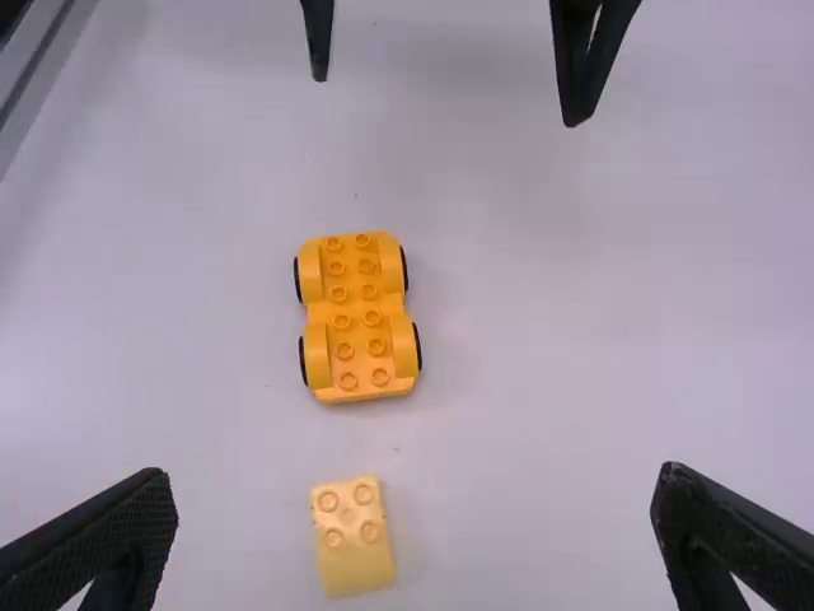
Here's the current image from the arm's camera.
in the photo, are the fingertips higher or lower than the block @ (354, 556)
Higher.
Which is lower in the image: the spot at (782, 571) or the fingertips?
The spot at (782, 571).
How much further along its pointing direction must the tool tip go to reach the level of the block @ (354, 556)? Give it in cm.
8.0 cm.
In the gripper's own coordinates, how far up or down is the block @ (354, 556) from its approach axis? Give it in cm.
Down 12.1 cm.
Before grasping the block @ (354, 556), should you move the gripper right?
No.
